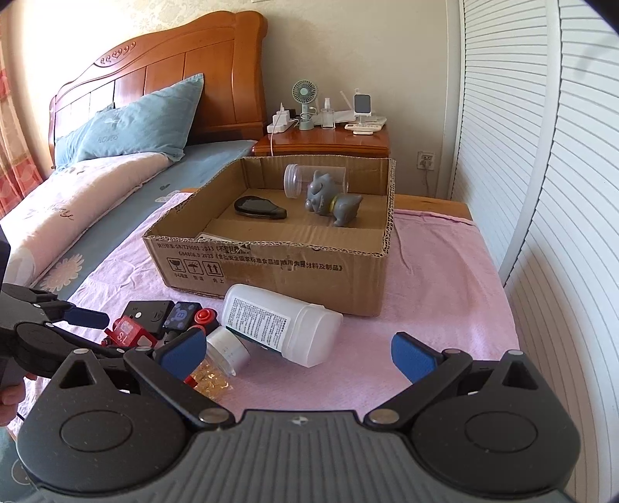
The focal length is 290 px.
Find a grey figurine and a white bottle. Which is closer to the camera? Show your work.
Grey figurine: pixel (325, 199), depth ≈ 35.2 cm
White bottle: pixel (293, 327), depth ≈ 19.7 cm
Compare the depths: 19.7 < 35.2
Closer to the camera: white bottle
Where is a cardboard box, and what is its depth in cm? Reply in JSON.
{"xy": [301, 257], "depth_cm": 23.6}
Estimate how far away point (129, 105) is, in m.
1.001
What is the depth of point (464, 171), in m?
1.003
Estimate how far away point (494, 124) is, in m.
0.656
